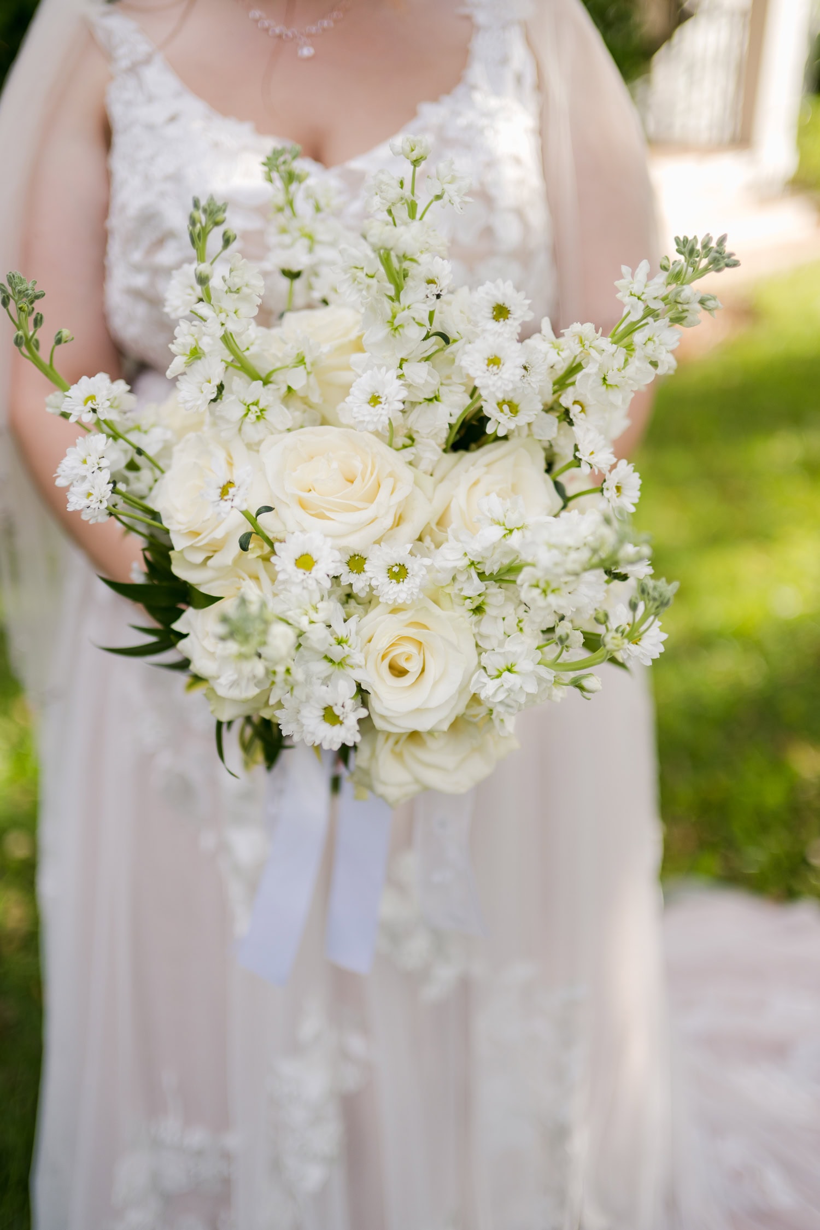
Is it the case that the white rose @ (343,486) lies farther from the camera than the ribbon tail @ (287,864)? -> No
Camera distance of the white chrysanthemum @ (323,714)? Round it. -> About 27 inches
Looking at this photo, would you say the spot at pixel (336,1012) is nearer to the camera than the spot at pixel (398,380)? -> No
